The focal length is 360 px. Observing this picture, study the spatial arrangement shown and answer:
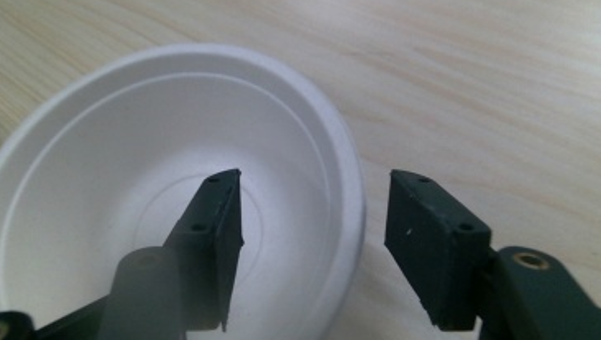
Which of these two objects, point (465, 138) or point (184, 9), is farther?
point (184, 9)

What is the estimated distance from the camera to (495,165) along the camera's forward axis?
16.7 cm

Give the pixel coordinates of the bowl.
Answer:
(142, 183)

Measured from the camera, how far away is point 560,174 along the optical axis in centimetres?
16.2

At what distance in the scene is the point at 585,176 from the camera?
0.16 meters

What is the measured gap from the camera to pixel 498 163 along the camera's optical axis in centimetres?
16.7

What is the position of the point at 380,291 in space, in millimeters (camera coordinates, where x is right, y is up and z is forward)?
(33, -50, 148)

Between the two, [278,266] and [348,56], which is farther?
[348,56]

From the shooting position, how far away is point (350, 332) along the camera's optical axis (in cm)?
14.2

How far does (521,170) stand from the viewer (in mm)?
164

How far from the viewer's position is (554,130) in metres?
0.17

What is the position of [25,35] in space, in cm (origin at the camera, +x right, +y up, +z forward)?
(-19.2, 9.4, 23.9)

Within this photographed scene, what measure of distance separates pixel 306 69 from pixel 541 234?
0.448ft

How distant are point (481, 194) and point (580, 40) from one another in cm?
10.5

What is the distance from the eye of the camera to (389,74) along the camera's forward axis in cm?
19.4

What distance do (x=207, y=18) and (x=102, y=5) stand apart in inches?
3.27

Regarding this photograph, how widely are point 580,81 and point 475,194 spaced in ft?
0.27
